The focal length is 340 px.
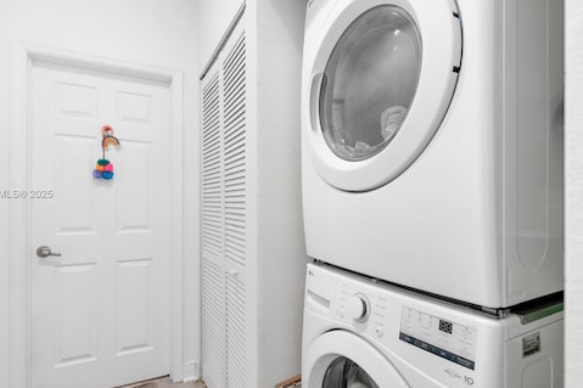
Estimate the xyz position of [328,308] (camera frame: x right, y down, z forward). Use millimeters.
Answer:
(96, 301, 888)

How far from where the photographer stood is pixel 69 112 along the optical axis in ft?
6.28

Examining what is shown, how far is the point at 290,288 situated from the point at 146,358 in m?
1.41

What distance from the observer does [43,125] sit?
1854 millimetres

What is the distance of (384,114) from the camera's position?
31.6 inches

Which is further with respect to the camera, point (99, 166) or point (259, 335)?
point (99, 166)

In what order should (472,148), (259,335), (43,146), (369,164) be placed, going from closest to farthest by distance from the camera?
(472,148) < (369,164) < (259,335) < (43,146)

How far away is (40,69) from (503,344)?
237cm

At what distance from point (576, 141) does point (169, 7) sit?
2320 millimetres

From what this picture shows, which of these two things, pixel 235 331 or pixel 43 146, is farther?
pixel 43 146

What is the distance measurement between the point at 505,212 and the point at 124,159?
6.60ft

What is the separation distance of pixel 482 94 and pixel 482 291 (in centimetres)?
32

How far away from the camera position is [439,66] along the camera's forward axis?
592mm

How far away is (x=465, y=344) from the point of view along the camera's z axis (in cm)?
58

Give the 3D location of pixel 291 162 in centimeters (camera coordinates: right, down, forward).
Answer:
(0, -11, 120)

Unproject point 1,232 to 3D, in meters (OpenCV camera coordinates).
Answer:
(-1.47, 0.20, 1.69)

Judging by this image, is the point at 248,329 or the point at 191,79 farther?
the point at 191,79

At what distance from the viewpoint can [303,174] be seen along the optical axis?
1005mm

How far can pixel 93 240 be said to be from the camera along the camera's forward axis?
1.95 metres

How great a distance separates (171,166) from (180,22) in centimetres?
91

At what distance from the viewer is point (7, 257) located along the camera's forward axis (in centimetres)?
169

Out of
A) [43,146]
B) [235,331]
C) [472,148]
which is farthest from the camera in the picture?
[43,146]

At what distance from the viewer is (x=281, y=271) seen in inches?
46.8
